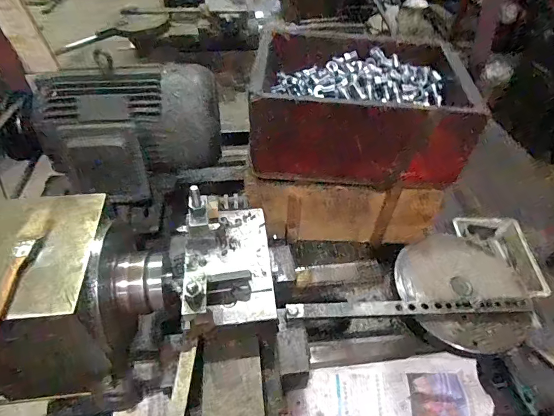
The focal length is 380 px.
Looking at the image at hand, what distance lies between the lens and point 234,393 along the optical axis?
429 mm

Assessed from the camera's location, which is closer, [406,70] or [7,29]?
[406,70]

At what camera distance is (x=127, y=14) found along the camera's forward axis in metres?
1.214

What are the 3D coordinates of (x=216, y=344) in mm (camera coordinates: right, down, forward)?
(-73, 166, 460)

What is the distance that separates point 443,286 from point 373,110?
10.83 inches

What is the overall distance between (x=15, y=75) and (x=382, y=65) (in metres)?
0.777

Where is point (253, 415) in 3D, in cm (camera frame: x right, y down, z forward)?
(-2.6, 22.7, 41.3)

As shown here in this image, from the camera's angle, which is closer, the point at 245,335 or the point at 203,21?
the point at 245,335

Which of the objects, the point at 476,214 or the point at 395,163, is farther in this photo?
the point at 476,214

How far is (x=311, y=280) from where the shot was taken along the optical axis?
0.580 metres

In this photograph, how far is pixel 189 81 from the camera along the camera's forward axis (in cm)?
64.6

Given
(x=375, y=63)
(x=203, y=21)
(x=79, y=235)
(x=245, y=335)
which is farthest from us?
(x=203, y=21)

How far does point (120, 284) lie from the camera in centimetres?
41.5

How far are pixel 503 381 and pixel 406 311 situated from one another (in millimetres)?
236

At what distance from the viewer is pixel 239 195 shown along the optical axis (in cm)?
61.5

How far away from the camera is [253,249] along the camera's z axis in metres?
0.517

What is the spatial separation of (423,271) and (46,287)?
1.588ft

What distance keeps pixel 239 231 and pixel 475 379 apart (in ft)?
1.398

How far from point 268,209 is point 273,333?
262 mm

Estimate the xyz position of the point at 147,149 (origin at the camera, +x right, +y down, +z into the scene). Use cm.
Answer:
(-21.2, -9.6, 62.0)

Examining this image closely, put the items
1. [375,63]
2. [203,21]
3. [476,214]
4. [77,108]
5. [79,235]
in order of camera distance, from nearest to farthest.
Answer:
1. [79,235]
2. [77,108]
3. [375,63]
4. [476,214]
5. [203,21]

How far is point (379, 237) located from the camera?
75.2cm

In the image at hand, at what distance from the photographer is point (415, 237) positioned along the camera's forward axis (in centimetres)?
74.5
